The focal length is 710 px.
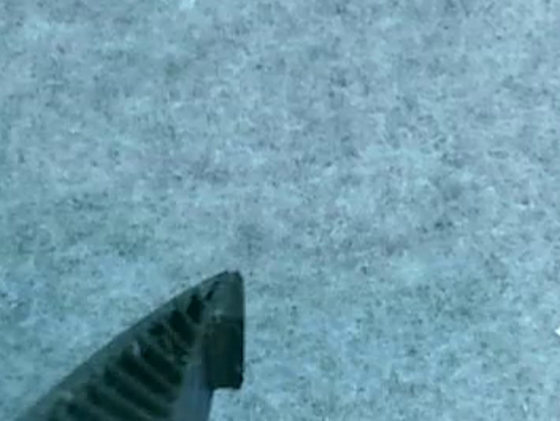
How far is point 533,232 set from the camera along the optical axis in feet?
0.512

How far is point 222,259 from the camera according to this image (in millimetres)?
149

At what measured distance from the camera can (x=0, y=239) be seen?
146 millimetres

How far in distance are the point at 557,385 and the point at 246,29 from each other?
0.332 ft

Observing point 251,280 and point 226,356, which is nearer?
point 226,356

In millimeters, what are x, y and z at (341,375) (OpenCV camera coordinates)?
(13, 33, 147)

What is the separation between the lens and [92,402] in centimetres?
9.2

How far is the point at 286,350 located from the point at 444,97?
66 mm

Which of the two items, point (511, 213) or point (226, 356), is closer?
point (226, 356)

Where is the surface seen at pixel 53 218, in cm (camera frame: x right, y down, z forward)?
(-4.6, 0.2, 14.8)

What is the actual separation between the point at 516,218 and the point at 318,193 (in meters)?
0.044

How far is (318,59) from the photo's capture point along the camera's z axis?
16.0cm

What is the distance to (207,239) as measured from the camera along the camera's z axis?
0.150 meters

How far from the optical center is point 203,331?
0.353 ft

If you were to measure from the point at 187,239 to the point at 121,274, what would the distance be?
0.015 m

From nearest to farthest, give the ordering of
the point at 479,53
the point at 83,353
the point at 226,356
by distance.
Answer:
the point at 226,356 < the point at 83,353 < the point at 479,53

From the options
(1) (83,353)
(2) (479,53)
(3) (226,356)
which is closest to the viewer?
(3) (226,356)

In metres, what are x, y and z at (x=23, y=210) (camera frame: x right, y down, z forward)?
(-0.052, 0.000, 0.147)

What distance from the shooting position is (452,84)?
0.529ft

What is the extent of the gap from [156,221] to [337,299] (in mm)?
41

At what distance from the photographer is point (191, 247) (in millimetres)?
149

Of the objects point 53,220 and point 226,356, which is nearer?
point 226,356

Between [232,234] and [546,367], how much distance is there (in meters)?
0.071
